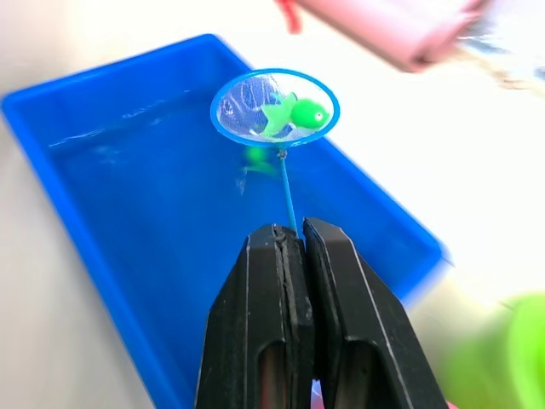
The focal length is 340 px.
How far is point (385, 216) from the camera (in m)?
0.228
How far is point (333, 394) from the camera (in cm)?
6.1
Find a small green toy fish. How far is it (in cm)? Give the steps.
Pixel: (307, 114)
Endpoints: (265, 117), (322, 107)
Apparent span = sqrt((322 - 265)^2 + (117 - 107)^2) = 58 px
Actual span ≈ 3.5 cm
Depth = focal length * actual span / apparent span = 340 * 3.5 / 58 = 20.5 cm
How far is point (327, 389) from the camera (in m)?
0.062
